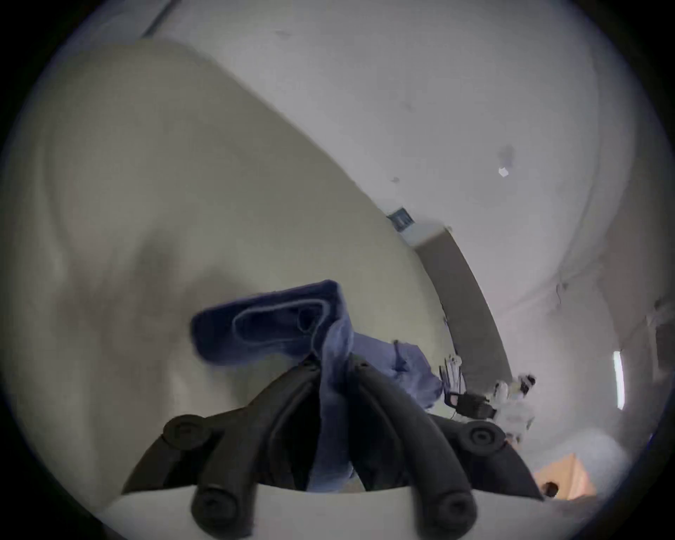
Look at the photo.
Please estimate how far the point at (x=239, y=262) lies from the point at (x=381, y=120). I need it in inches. 36.9 inches
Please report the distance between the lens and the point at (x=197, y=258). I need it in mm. 182 millimetres
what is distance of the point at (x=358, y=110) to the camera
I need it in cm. 70.8 centimetres
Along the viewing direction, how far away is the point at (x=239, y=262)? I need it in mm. 228 millimetres
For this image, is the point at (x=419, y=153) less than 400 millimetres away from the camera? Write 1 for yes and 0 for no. 0
